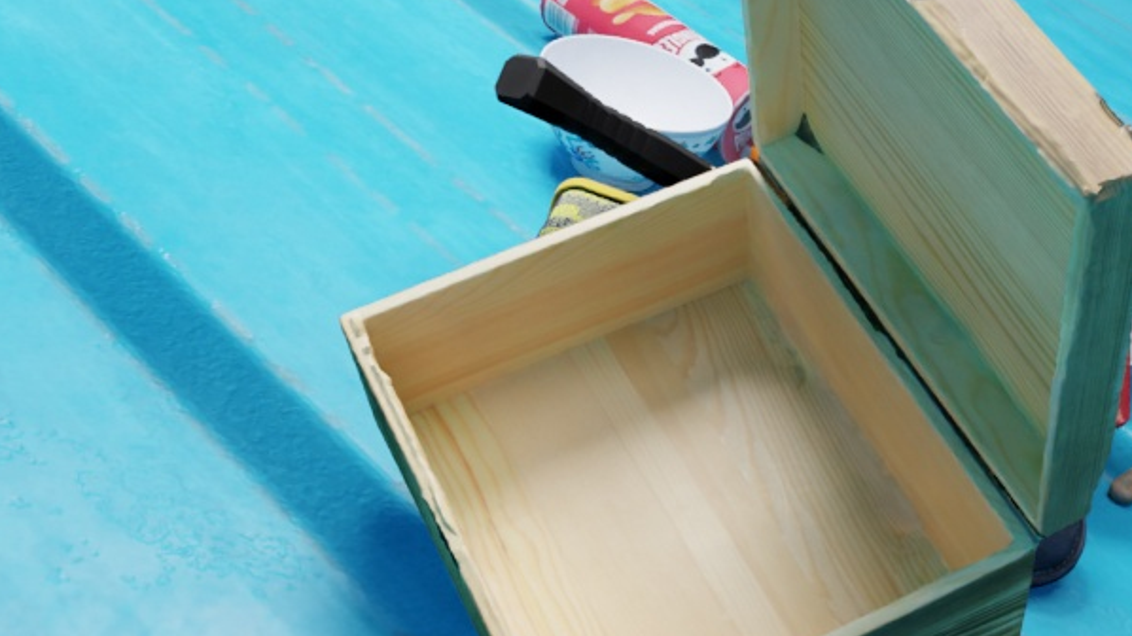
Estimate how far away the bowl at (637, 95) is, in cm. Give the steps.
Opposite edges: (541, 51), (733, 110)
True size ≈ 14.9 cm
Size in pixels = sqrt((733 - 541)^2 + (110 - 51)^2) = 201 px
Focal length ≈ 1740 px
Depth = focal length * true size / size in pixels = 1740 * 14.9 / 201 = 129.0 cm
